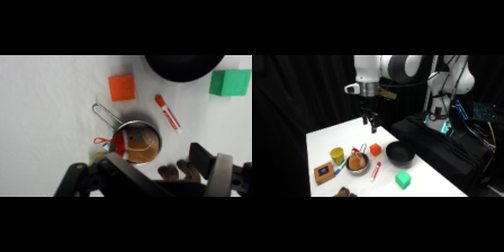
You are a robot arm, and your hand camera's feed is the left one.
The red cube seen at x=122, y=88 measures 56 mm across.
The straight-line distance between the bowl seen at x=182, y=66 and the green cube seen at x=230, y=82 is 105 mm.
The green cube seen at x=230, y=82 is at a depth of 287 mm.
